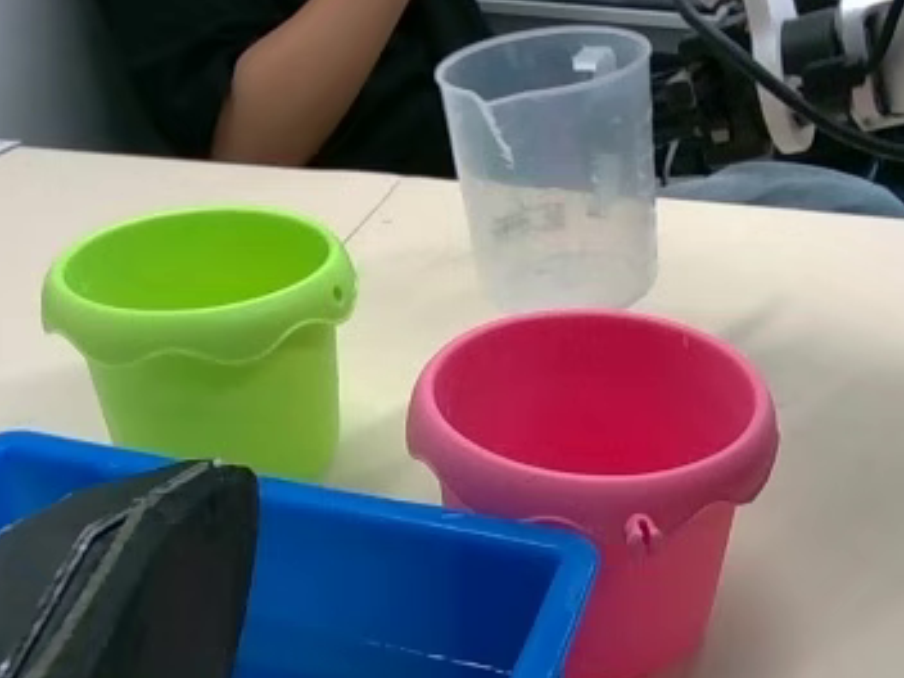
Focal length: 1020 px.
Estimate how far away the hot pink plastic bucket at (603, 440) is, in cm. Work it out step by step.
Actual size ≈ 12.4 cm
Opposite edges: (518, 316), (713, 602)
Size in the image = √((713 - 518)² + (602 - 316)²) = 346 px
Distance = focal length · actual size / size in the image = 1020 · 12.4 / 346 = 36.6 cm
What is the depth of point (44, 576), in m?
0.068
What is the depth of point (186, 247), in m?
0.431
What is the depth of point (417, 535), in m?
0.286
